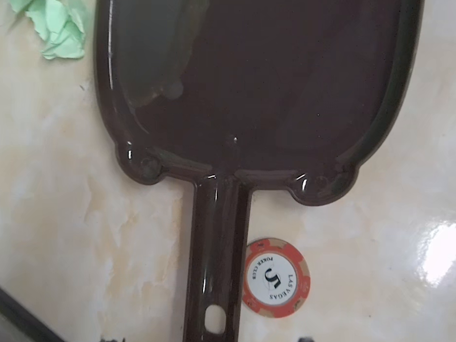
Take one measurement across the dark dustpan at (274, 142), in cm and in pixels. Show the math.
Real size ≈ 14.2 cm
Endpoints: (114, 140), (378, 144)
Size in the image = √((378 - 114)² + (144 - 140)²) = 264 px
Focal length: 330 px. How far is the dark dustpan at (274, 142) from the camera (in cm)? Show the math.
Depth = focal length · real size / size in the image = 330 · 14.2 / 264 = 17.8 cm
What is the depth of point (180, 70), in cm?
18.7
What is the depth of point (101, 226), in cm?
20.8
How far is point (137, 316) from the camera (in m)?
0.202
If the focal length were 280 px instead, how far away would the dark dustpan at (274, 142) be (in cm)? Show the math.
Depth = focal length · real size / size in the image = 280 · 14.2 / 264 = 15.1 cm
